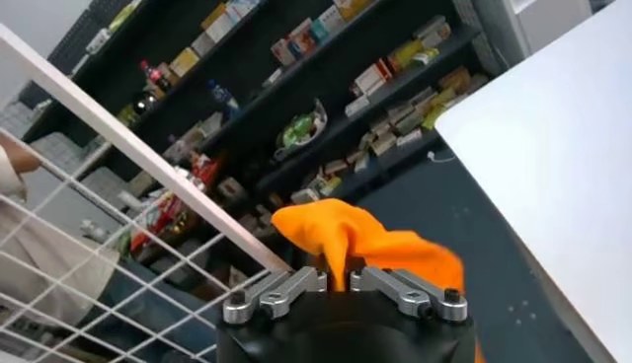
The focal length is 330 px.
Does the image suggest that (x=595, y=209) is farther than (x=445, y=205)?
No

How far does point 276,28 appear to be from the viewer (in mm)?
1650

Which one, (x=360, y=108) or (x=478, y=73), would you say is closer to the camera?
(x=360, y=108)

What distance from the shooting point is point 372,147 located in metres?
1.960

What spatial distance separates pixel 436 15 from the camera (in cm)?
161.1

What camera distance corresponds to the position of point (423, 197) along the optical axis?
1774mm

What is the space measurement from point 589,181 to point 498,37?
4.816ft

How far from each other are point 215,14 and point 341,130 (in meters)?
0.795

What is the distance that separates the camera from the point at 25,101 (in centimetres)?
177.0

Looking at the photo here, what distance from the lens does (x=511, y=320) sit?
3.785 ft

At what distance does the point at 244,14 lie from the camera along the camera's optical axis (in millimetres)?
1436

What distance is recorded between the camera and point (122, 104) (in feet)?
6.004

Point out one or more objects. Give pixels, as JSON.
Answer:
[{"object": "wire grid panel", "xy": [149, 178]}]

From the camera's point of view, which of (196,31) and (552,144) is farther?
(196,31)

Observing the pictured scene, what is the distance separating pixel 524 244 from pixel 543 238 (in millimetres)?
19

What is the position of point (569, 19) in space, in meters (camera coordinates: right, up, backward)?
(1.072, 0.709, -1.368)

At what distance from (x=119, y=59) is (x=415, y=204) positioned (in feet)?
5.732

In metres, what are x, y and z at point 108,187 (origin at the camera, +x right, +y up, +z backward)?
(-1.325, -0.008, -2.058)
